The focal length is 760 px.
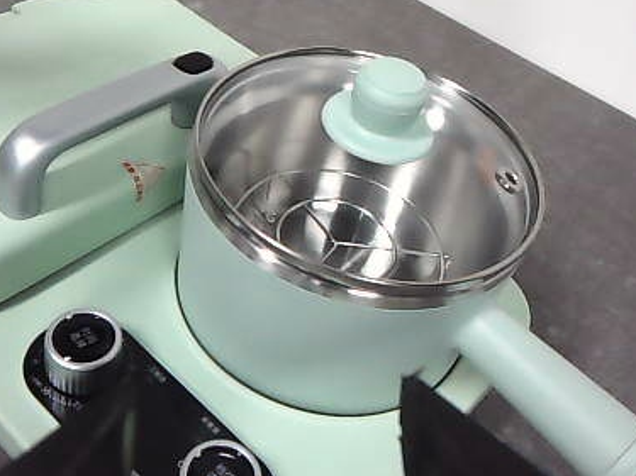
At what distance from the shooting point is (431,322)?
12.25 inches

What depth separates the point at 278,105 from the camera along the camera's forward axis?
383 mm

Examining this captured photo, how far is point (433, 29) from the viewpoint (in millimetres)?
737

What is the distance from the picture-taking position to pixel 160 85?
0.377 metres

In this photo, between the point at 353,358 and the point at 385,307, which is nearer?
the point at 385,307

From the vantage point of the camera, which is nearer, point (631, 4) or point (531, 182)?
point (531, 182)

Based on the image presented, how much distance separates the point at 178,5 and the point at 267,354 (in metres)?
0.275

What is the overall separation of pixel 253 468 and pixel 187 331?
0.085 metres

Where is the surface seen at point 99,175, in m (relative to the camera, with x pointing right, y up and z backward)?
(-0.109, 0.031, -0.373)

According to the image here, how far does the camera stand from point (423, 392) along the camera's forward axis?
4.58 inches

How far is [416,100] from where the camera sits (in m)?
0.314

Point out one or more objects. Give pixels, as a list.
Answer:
- wire rack (346,232)

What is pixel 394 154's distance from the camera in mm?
318

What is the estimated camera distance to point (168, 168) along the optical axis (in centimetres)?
40.0

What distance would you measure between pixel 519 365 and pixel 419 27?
487 millimetres

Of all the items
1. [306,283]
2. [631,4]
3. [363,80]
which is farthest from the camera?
[631,4]

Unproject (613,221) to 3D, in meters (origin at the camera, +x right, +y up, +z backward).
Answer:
(0.219, 0.013, -0.587)
